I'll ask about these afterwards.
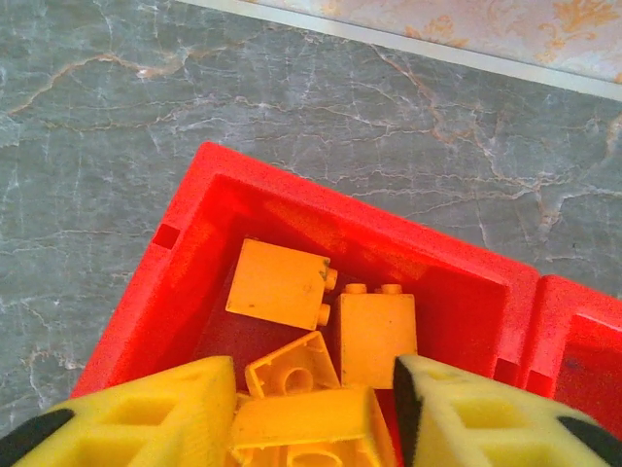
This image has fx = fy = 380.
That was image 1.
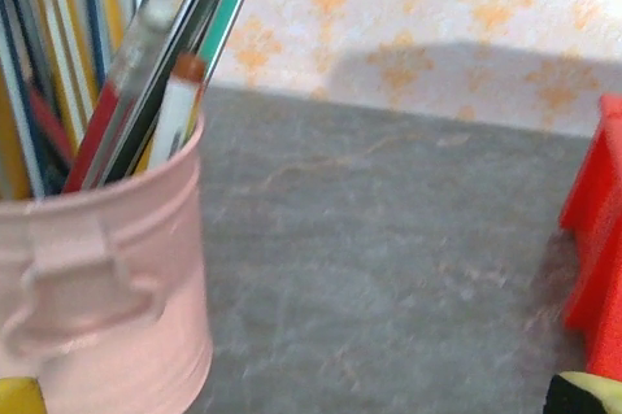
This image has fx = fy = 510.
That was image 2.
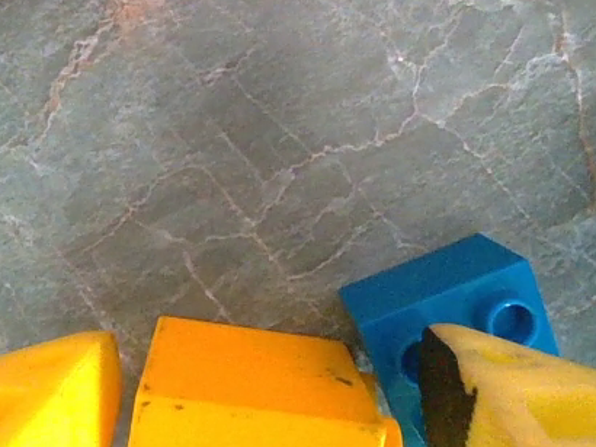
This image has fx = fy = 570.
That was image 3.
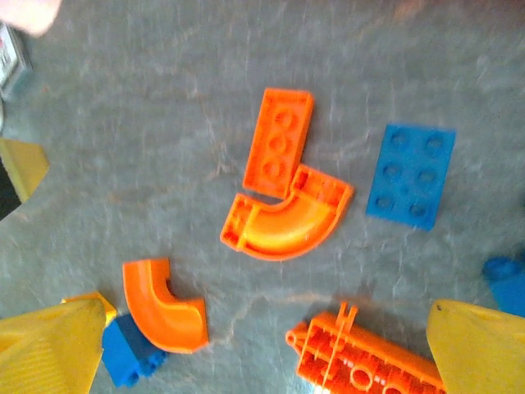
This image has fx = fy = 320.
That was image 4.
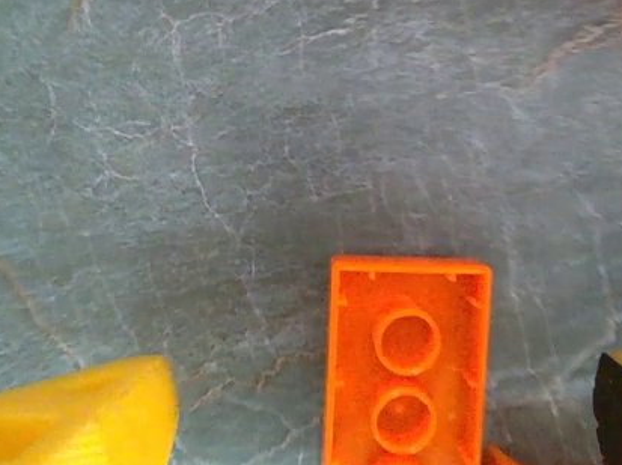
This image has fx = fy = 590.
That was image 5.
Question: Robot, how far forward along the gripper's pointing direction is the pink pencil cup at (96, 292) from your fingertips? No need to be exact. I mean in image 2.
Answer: The pink pencil cup at (96, 292): 0.06 meters.

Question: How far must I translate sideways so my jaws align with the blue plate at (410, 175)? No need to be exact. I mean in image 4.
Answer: Should be 0.07 meters right.

